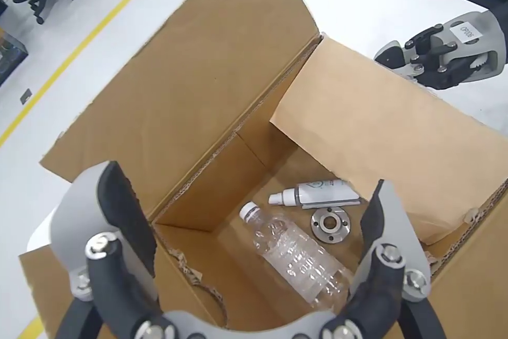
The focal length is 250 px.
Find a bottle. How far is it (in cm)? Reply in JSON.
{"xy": [305, 266], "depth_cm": 33.9}
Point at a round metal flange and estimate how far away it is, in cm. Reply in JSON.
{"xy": [331, 224], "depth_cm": 35.8}
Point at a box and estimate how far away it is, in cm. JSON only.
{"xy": [185, 116], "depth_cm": 26.4}
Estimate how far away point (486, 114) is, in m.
0.356
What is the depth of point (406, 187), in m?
0.247
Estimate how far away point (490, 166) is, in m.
0.206
